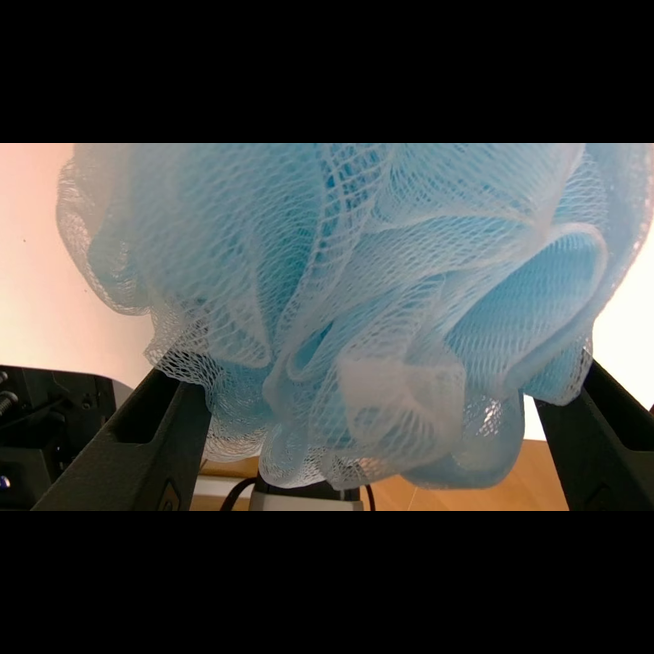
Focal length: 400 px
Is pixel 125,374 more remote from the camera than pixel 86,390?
No.

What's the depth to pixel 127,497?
It's 6 cm away.

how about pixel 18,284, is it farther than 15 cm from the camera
Yes.

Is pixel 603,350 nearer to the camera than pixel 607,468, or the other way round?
Pixel 607,468, I think.

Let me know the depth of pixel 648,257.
27 cm or so.

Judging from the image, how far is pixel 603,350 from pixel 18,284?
About 42 cm.

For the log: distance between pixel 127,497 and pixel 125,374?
26 cm or so.

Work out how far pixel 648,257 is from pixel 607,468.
It's about 27 cm.

